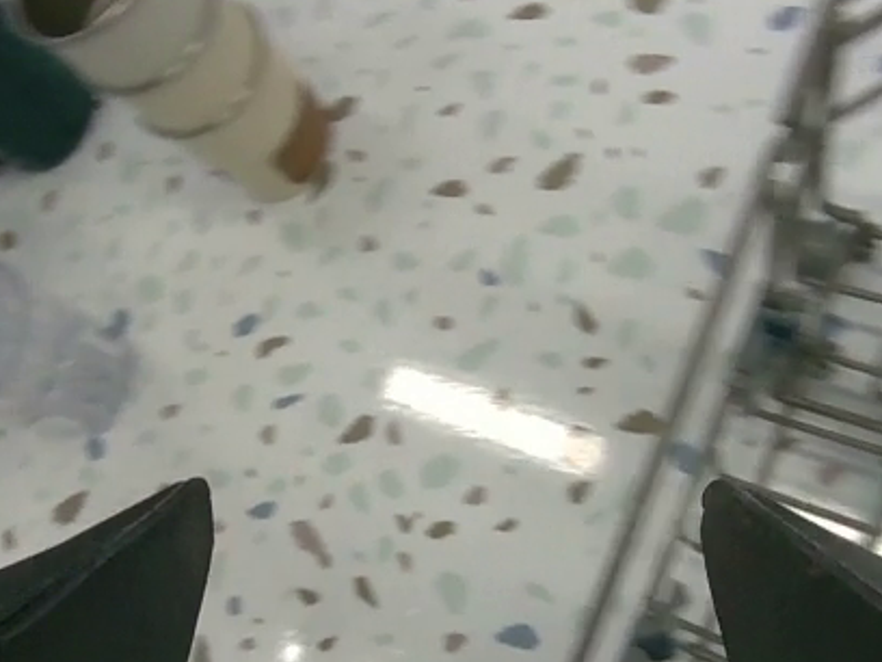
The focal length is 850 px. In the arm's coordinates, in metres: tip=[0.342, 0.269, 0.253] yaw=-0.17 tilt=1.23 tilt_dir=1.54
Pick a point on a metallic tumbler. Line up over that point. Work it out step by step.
Metallic tumbler: at (176, 31)
Where the gripper would land: (661, 612)
Offset right in the picture ≈ -0.160 m
Offset up in the picture ≈ 0.230 m
Picture right, in the arm's axes = (cos(yaw), sin(yaw)) = (cos(-0.17), sin(-0.17)) = (0.986, -0.169)
Picture up, in the arm's axes = (-sin(yaw), cos(yaw)) = (0.169, 0.986)
Move = offset right · picture right + offset up · picture up = -0.160 · (0.986, -0.169) + 0.230 · (0.169, 0.986) = (-0.119, 0.254) m
New position = tip + move = (0.342, 0.269) + (-0.119, 0.254) = (0.223, 0.523) m
Length of the move = √((-0.119)² + 0.254²) = 0.280 m
Lined up already (within 0.02 m)? 0.280 ≥ 0.02, so no
